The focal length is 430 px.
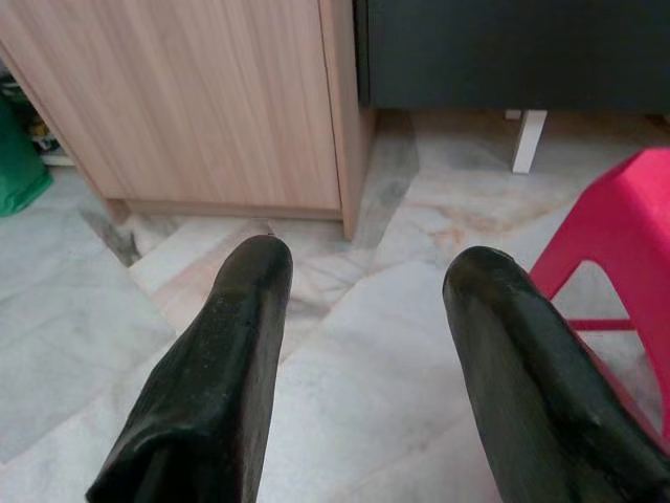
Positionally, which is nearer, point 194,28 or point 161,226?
point 194,28

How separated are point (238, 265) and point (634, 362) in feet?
2.48

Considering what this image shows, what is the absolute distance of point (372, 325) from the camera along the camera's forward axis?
75.0 centimetres

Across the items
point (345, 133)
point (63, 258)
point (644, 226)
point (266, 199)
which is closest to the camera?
point (644, 226)

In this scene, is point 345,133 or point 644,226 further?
point 345,133

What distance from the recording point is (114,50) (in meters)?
0.65

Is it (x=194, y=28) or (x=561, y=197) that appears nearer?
(x=194, y=28)

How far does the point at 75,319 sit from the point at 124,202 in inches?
10.75

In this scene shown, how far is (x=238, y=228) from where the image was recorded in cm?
93.1

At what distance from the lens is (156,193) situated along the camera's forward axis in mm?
869

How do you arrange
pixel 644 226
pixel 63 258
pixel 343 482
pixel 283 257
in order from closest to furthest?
1. pixel 283 257
2. pixel 644 226
3. pixel 343 482
4. pixel 63 258

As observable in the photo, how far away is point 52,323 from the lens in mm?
812

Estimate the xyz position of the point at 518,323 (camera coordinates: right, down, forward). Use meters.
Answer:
(0.030, 0.012, 0.071)

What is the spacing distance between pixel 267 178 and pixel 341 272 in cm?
22.8

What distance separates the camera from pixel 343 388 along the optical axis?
0.68 meters

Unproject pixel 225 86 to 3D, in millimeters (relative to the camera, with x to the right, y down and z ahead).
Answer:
(-175, -256, 661)

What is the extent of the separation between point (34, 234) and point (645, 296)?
114.2 cm

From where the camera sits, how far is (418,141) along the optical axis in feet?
3.59

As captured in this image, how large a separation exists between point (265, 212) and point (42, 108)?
0.43 m

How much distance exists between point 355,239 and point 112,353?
50.1 centimetres

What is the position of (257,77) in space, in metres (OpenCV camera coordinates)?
(-0.122, -0.262, 0.639)

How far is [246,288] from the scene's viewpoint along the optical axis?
0.07 metres

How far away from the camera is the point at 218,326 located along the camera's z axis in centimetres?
6.6
